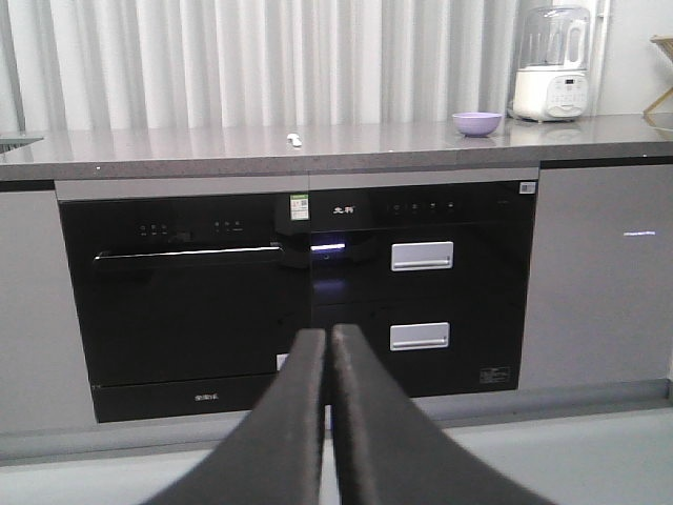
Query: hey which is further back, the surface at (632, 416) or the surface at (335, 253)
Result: The surface at (632, 416).
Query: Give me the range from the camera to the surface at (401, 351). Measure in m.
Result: 1.43 metres.
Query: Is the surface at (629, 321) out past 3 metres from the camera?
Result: No.
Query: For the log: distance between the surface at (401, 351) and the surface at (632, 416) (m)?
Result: 0.74 metres.
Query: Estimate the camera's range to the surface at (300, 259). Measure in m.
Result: 1.31 metres.
